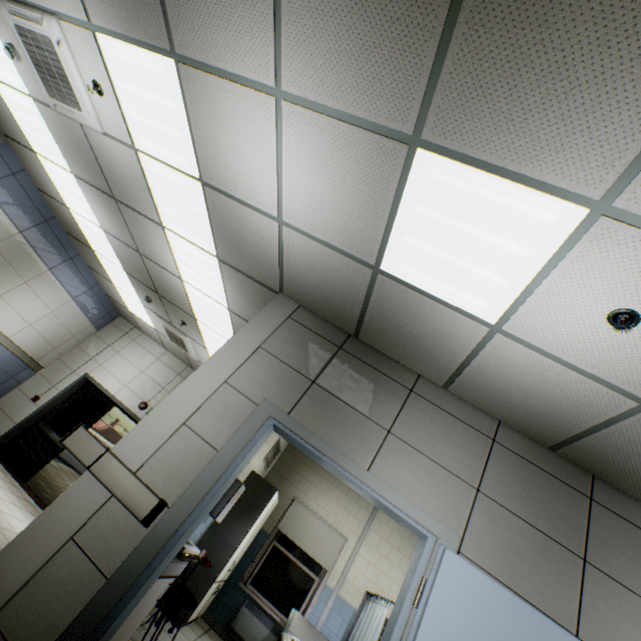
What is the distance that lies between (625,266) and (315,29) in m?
2.10

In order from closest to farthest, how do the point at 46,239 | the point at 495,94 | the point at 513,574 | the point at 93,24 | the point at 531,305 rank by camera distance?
the point at 495,94, the point at 531,305, the point at 513,574, the point at 93,24, the point at 46,239

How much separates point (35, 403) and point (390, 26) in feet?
32.7

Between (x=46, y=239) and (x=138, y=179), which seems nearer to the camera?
(x=138, y=179)

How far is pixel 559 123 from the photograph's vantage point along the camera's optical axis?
57.7 inches

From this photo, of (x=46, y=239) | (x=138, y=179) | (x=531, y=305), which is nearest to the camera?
(x=531, y=305)

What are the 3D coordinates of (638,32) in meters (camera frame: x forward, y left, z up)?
(1.19, -1.18, 1.07)

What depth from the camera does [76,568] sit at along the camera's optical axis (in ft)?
6.88

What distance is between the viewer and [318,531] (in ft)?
21.3

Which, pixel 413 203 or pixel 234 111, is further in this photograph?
pixel 234 111

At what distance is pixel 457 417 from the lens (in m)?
2.97

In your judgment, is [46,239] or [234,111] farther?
[46,239]

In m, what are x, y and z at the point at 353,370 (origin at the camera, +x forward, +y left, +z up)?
(3.19, -0.32, -0.49)

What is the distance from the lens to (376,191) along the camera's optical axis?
2.20 metres

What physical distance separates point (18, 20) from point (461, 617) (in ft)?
20.5

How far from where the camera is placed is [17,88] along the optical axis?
4141 millimetres

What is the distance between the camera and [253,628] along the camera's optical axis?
5500mm

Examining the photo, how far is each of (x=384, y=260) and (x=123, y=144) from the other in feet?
10.8

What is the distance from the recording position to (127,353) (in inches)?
341

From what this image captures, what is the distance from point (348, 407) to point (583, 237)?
6.86ft

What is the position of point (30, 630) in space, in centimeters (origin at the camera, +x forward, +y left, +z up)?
(191, 173, -185)

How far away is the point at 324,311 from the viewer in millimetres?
3451

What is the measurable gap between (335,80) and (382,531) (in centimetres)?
758
